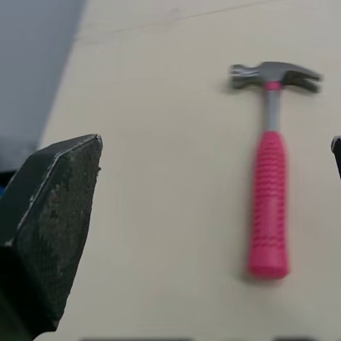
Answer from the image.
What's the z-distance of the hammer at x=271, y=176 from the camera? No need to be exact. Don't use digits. twenty-one centimetres
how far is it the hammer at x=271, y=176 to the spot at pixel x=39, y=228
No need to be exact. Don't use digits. eighteen centimetres
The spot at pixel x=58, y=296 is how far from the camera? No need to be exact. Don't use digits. seven centimetres
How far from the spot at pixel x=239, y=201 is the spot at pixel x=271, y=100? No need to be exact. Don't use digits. nine centimetres
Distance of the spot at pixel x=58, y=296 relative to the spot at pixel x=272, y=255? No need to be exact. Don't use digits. fourteen centimetres
